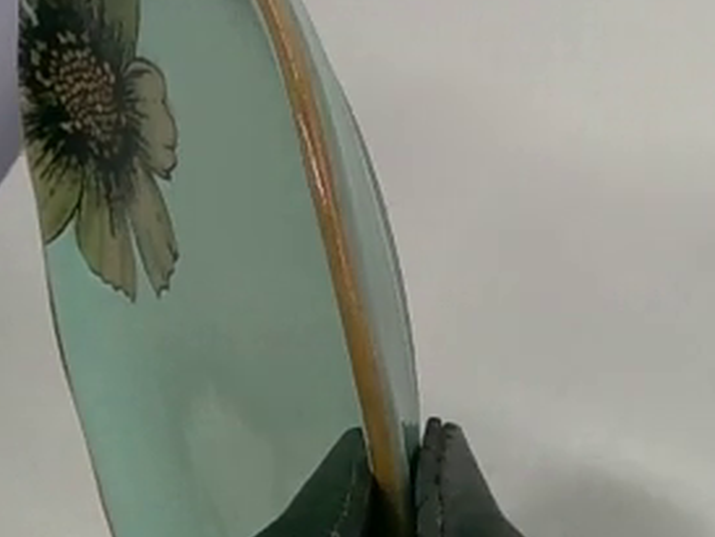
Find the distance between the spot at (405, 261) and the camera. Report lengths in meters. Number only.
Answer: 0.459
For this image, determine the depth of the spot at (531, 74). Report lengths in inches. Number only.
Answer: 18.8
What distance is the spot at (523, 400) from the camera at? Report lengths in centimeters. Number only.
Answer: 40.4
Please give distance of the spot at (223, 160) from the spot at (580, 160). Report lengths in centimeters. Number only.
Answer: 30.1
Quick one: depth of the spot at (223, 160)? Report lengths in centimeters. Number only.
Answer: 16.8
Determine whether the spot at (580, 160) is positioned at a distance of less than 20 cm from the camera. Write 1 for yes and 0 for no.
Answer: 0
